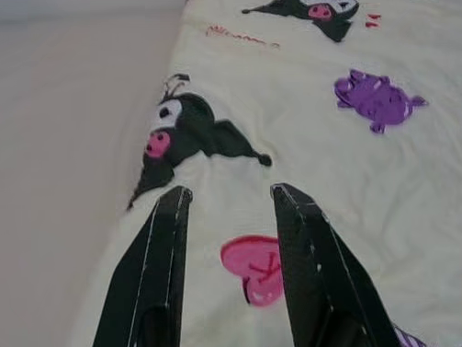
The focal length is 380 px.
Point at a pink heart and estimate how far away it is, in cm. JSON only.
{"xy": [250, 257], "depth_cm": 34.8}
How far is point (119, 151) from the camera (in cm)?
56.8
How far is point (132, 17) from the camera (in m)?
0.902
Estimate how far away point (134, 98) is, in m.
0.664
